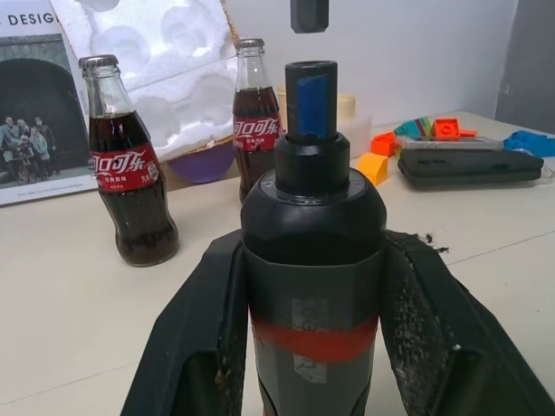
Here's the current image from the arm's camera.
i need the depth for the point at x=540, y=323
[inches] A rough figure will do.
9 in or so.
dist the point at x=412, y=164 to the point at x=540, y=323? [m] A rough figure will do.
About 0.23 m, straight-line.
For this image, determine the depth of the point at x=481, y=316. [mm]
I'd estimate 63 mm.
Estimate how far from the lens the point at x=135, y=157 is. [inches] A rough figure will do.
I'd say 11 in.
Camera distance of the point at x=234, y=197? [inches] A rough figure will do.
17 in or so.
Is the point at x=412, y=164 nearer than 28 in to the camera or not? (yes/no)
Yes.
